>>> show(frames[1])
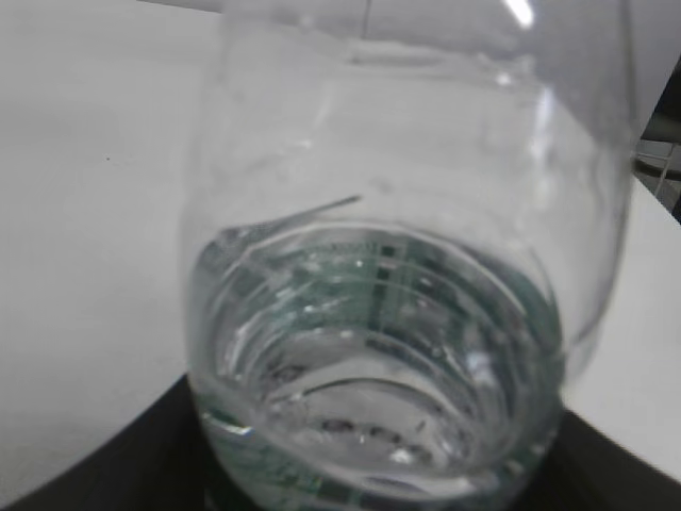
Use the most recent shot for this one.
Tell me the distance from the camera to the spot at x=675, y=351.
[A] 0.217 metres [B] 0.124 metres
[A] 0.217 metres
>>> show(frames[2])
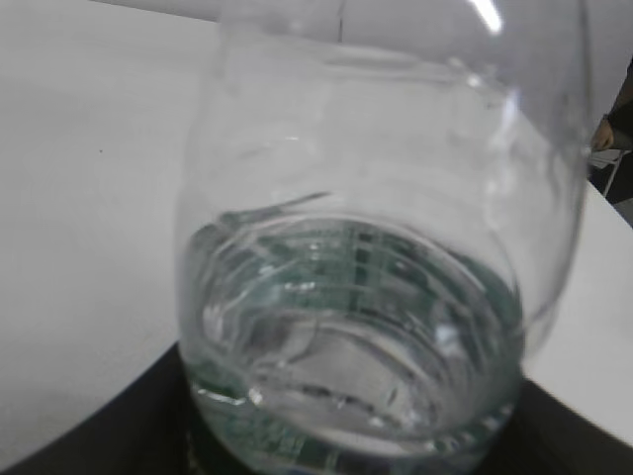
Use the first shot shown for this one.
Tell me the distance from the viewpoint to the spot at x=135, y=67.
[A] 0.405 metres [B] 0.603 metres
[A] 0.405 metres
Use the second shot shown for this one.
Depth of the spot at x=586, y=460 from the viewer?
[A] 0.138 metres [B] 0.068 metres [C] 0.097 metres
[B] 0.068 metres
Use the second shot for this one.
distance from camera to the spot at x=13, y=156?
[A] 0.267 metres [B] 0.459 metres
[A] 0.267 metres
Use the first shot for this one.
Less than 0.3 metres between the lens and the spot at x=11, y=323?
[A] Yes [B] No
[A] Yes
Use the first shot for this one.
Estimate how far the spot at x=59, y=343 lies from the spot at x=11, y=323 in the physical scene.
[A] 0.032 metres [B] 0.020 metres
[B] 0.020 metres
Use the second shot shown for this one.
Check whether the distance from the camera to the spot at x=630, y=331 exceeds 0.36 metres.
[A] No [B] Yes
[A] No
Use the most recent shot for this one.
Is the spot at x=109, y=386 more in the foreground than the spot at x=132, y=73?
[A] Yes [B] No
[A] Yes
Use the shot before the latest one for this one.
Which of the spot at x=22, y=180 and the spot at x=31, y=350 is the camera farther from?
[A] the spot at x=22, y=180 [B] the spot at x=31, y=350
[A] the spot at x=22, y=180
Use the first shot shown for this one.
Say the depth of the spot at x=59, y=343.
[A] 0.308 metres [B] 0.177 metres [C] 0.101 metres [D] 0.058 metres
[B] 0.177 metres
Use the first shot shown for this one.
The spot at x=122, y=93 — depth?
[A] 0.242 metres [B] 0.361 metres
[B] 0.361 metres
